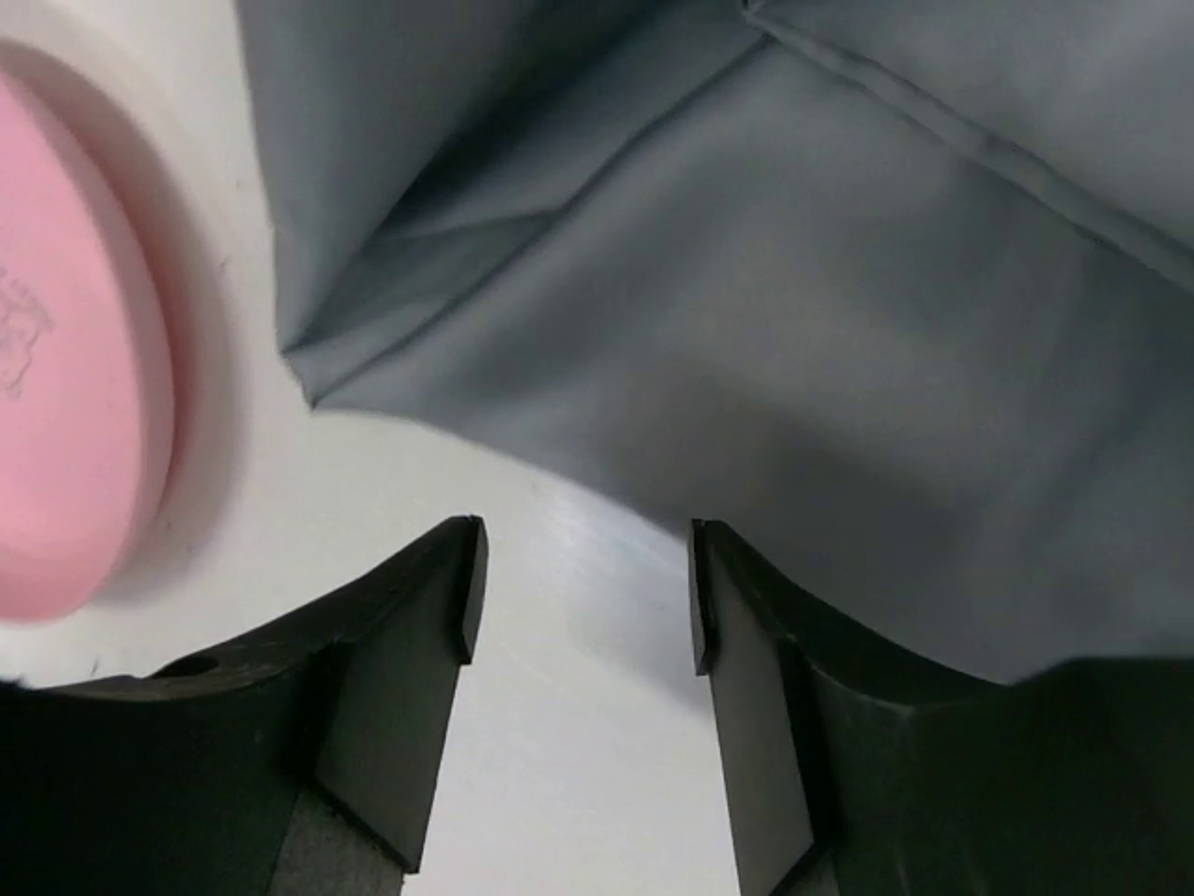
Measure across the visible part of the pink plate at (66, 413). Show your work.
Physical size ≈ 14.6 cm
Edges: (87, 155), (87, 600)
Apparent size = 600 - 155 = 445 px
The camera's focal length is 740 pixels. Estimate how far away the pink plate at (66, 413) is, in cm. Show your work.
Depth = focal length * physical size / apparent size = 740 * 14.6 / 445 = 24.3 cm
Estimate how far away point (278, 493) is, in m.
0.235
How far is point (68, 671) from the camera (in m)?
0.300
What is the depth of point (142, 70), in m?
0.216
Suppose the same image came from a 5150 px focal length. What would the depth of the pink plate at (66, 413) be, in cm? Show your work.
Depth = focal length * physical size / apparent size = 5150 * 14.6 / 445 = 169.0 cm
